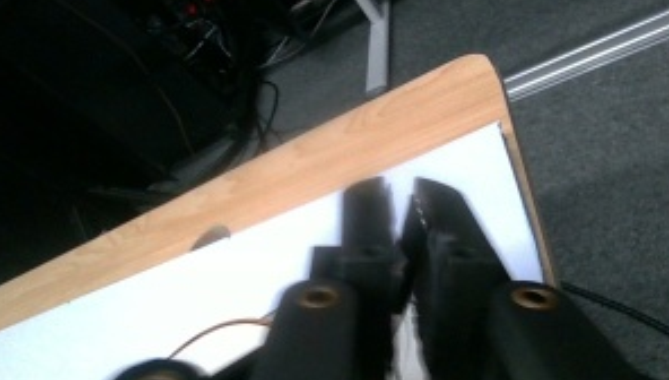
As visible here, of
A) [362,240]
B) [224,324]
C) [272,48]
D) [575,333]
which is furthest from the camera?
[272,48]

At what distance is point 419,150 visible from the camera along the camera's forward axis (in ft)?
1.041

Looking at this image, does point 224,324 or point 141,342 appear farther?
point 141,342

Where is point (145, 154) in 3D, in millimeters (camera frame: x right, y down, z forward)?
(-615, -114, 1626)

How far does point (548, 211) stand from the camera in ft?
3.060

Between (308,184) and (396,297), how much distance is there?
289 mm

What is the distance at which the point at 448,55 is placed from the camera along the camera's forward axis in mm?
1367

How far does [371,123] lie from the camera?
364mm

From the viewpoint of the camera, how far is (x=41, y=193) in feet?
5.021

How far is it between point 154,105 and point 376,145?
4.620ft

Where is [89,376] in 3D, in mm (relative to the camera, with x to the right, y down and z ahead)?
(-180, 138, 364)

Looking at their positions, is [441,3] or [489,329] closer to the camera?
[489,329]

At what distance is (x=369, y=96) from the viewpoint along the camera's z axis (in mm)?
1450

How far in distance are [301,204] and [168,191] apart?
140.9 centimetres

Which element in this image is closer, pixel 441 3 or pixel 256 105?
pixel 441 3

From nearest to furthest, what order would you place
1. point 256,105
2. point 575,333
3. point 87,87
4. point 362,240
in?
point 575,333 → point 362,240 → point 87,87 → point 256,105

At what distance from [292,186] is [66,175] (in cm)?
139.6

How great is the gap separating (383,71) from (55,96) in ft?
3.078

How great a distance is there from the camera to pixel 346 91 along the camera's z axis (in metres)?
1.556

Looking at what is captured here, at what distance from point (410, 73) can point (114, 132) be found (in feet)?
3.038

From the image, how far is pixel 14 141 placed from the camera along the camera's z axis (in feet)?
4.683

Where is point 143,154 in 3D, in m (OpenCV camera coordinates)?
(-0.620, -0.114, 1.620)

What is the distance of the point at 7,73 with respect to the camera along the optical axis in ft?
4.413
